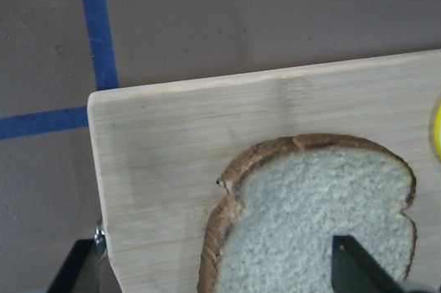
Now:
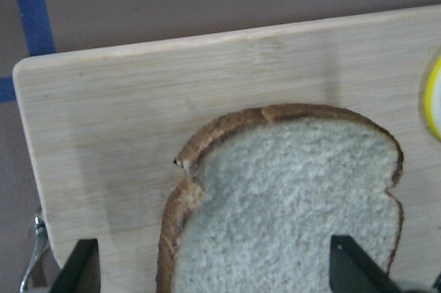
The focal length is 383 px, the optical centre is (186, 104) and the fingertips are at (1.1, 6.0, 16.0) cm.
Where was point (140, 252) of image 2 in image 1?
[184, 262]
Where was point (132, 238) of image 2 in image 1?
[178, 249]
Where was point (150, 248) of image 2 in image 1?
[193, 259]
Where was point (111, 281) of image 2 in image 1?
[158, 288]
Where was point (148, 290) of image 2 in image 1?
out of view
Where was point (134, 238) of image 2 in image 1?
[180, 249]
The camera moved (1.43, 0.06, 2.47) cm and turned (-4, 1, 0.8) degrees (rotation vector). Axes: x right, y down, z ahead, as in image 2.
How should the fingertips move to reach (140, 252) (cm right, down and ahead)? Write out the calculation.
In image 1: (184, 262)
Lens distortion: small
With the camera's turn undone = (184, 262) rotated by (4, -1, -0.8) degrees = (179, 232)
Disparity in x = 179 - 140 = 39 px
Pixels from centre = 179 - 186 = -7 px
Depth = (focal length * move right - pixels from centre * move ahead) / disparity = (383 * 1.43 - (-7) * 2.47) / 39 = (547.69 - (-17.29)) / 39 = 564.98 / 39 = 14.5 cm
Right of the camera = (x - centre x) * depth / focal length = (140 - 186) * 14.5 / 383 = -1.7 cm
Down from the camera = (y - centre y) * depth / focal length = (252 - 104) * 14.5 / 383 = 5.6 cm
Offset = (right, down, depth) - fingertips = (-1.7, 5.6, 14.5) - (1.1, 6.0, 16.0) = (-2.8, -0.4, -1.5) cm
Between the fingers? maybe
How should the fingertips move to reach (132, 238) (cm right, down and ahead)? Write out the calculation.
In image 1: (178, 249)
Lens distortion: small
With the camera's turn undone = (178, 249) rotated by (4, -1, -0.8) degrees = (173, 219)
Disparity in x = 173 - 132 = 41 px
Pixels from centre = 173 - 186 = -13 px
Depth = (focal length * move right - pixels from centre * move ahead) / disparity = (383 * 1.43 - (-13) * 2.47) / 41 = (547.69 - (-32.11)) / 41 = 579.8 / 41 = 14.1 cm
Right of the camera = (x - centre x) * depth / focal length = (132 - 186) * 14.1 / 383 = -2.0 cm
Down from the camera = (y - centre y) * depth / focal length = (238 - 104) * 14.1 / 383 = 4.9 cm
Offset = (right, down, depth) - fingertips = (-2.0, 4.9, 14.1) - (1.1, 6.0, 16.0) = (-3.1, -1.1, -1.9) cm
Between the fingers? maybe
